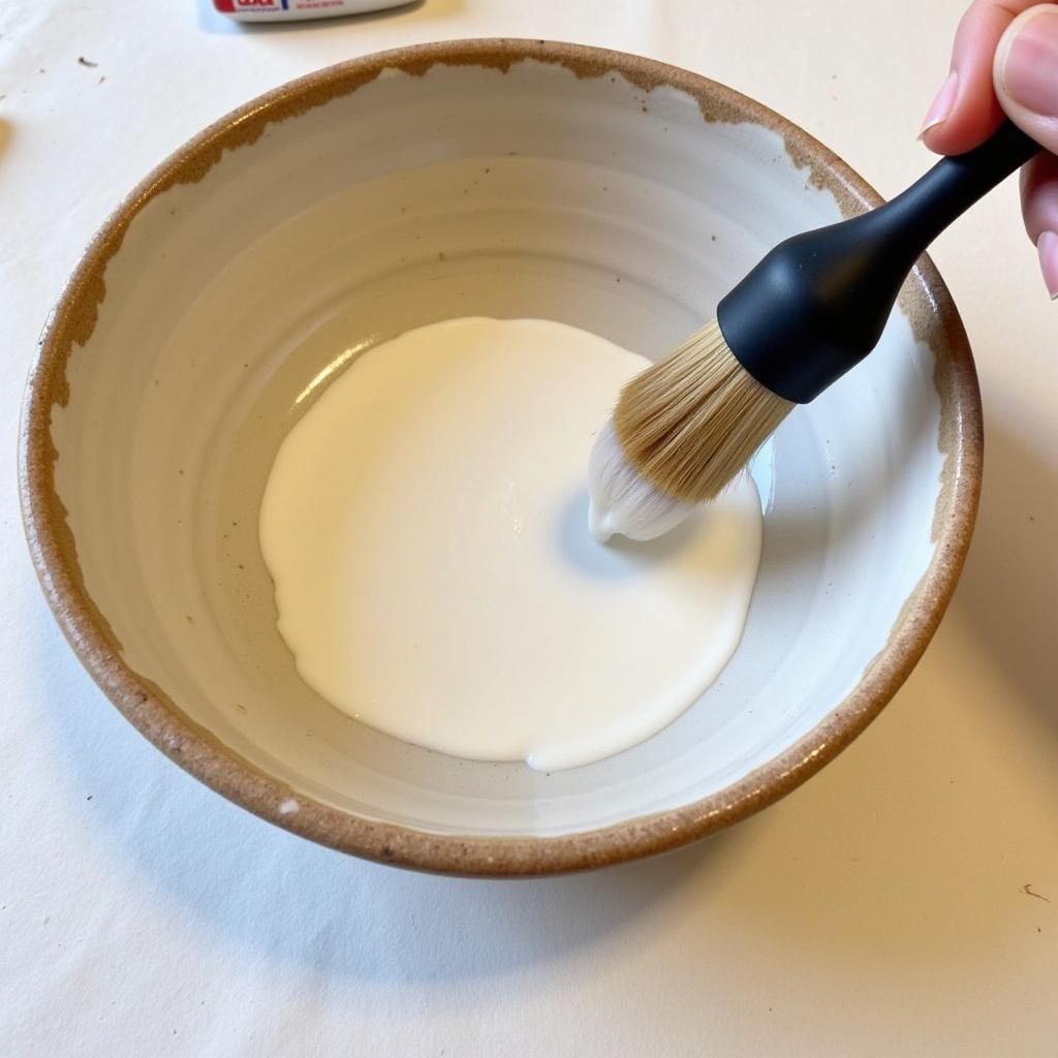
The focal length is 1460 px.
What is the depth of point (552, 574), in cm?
28.5
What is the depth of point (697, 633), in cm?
27.7
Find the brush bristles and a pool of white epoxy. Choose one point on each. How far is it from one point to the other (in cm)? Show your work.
Brush bristles: at (696, 417), depth ≈ 25.1 cm
Pool of white epoxy: at (493, 555), depth ≈ 28.7 cm
Offset across the image ≈ 4.3 cm
Depth offset = 28.7 - 25.1 = 3.6 cm
Distance = √(offset across the image² + depth offset²) = √(4.3² + 3.6²) = 5.6 cm
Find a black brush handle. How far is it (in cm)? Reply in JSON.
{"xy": [852, 274], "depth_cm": 22.9}
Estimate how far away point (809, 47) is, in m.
0.347
